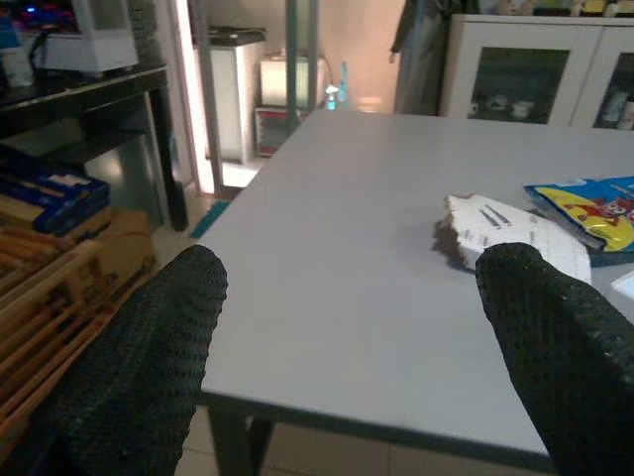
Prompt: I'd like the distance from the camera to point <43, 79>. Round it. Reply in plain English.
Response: It's about 108 cm away.

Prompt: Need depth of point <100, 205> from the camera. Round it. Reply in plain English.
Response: I'd estimate 111 cm.

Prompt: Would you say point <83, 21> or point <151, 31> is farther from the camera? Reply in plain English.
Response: Point <151, 31> is the farther one.

